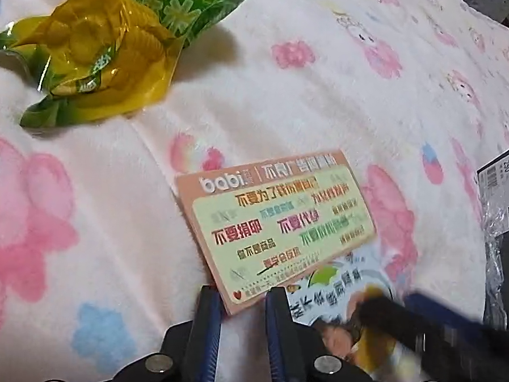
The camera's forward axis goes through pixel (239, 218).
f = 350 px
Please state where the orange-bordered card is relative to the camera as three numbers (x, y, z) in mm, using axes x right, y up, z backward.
(15, -9, -144)
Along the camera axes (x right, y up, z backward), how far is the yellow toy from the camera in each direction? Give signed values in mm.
(55, -53, -144)
